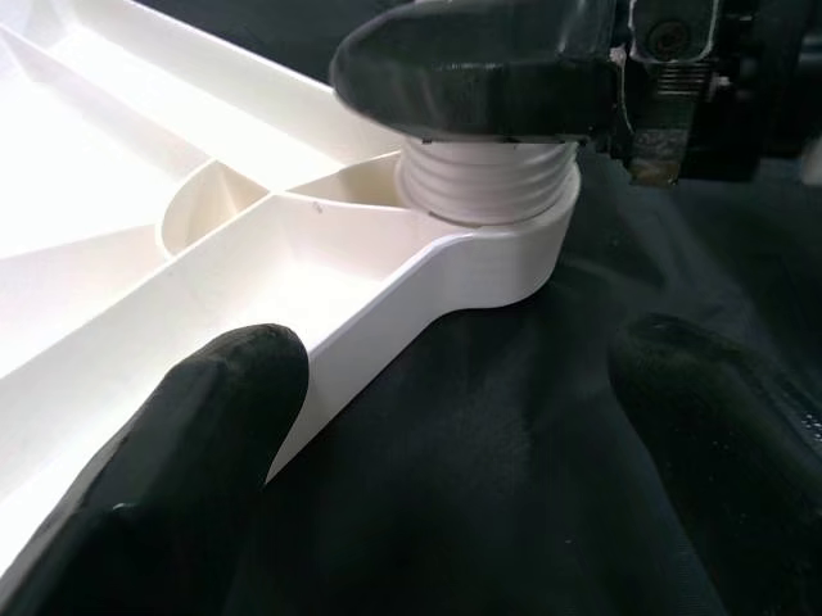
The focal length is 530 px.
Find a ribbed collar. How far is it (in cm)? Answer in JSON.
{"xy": [488, 180], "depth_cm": 13.7}
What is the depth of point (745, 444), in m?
0.07
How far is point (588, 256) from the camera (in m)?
0.20
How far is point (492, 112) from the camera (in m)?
0.10
